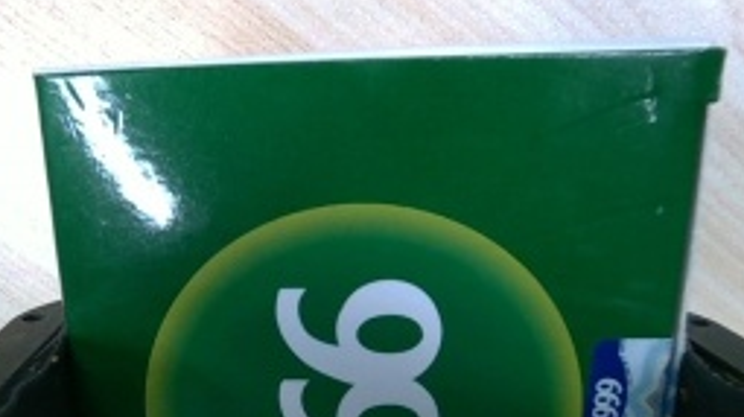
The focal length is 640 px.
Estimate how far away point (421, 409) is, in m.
0.069
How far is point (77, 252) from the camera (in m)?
0.068
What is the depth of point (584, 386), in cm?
6.8
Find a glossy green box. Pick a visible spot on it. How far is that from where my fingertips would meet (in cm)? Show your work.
Where the fingertips would meet: at (346, 328), depth ≈ 11.2 cm
Glossy green box: at (372, 237), depth ≈ 6.5 cm
Forward = object depth − fingertip depth = 6.5 − 11.2 = -4.7 cm
Right of the fingertips ≈ -0.1 cm
Down from the fingertips ≈ -1.2 cm
Total distance = √(forward² + right² + down²) = √((-4.7)² + (-0.1)² + (-1.2)²) = 4.9 cm
